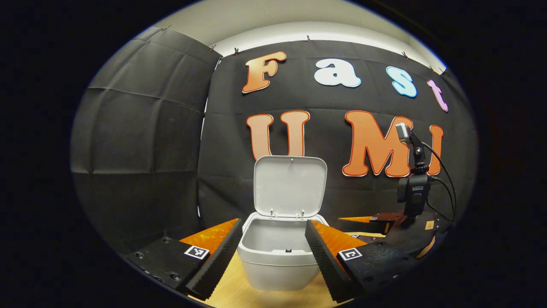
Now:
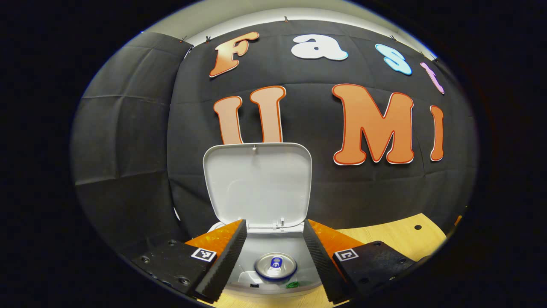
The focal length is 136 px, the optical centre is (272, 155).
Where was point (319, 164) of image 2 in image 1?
[330, 174]
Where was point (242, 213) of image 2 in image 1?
[274, 208]
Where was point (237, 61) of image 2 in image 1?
[268, 81]
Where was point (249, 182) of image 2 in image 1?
[283, 183]
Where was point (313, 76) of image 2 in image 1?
[331, 103]
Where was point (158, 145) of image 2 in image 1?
[191, 148]
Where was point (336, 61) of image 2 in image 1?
[351, 88]
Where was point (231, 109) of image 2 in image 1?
[263, 125]
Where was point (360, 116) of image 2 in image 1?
[365, 138]
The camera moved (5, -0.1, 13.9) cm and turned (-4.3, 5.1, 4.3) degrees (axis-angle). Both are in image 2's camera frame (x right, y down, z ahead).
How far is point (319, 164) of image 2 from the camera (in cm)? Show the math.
Same point in image 1: (330, 174)
Lens distortion: small
With the camera's turn undone = (330, 174) rotated by (4.3, -5.1, -4.3) degrees = (317, 159)
Disparity in y = 159 - 164 = -5 px, too small to triangulate
Depth by eye ~ 49.1 cm
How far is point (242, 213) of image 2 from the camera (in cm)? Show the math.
Same point in image 1: (274, 208)
Lens distortion: too large to triangulate
Depth by eye ~ 28.6 cm
